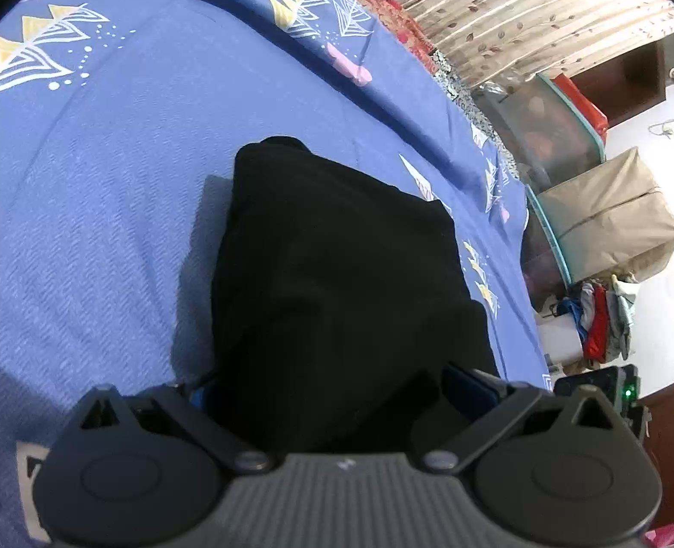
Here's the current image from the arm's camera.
The surface at (264,216) is at a depth of 0.139 metres.
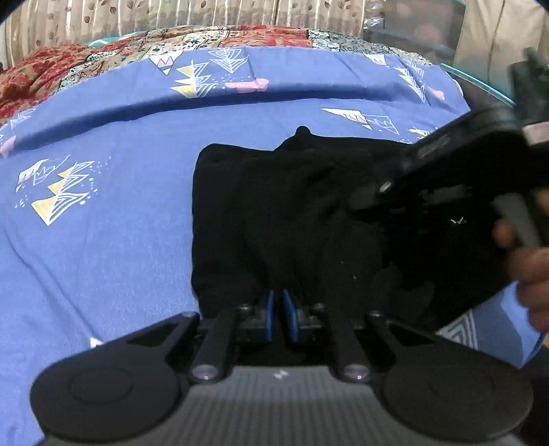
The surface at (470,315) is at a depth of 0.154 metres.
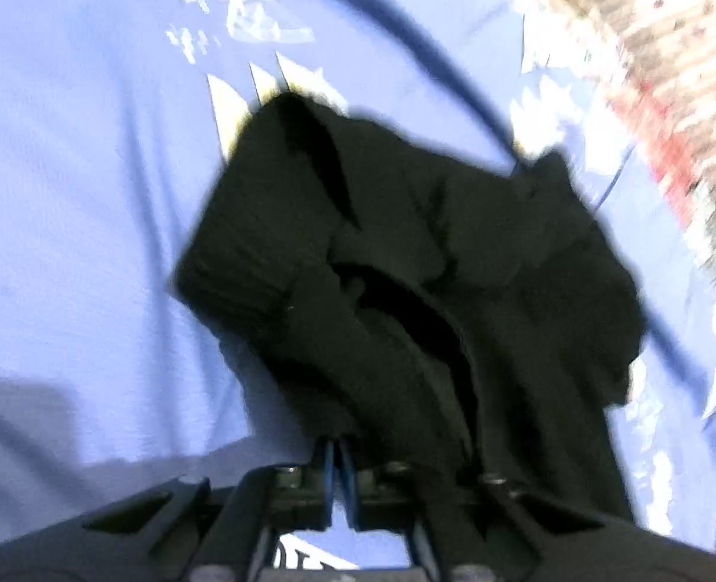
The surface at (523,15) is at a depth of 0.441 metres.
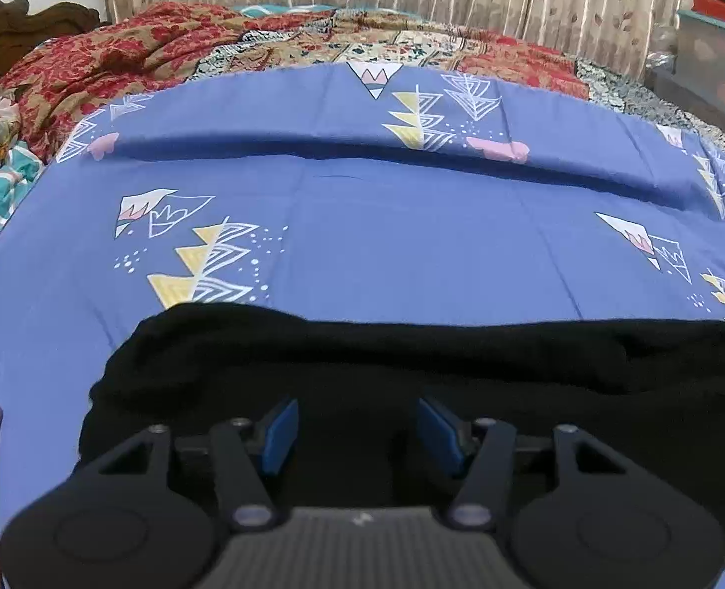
The surface at (255,242) is at a depth of 0.312 metres.
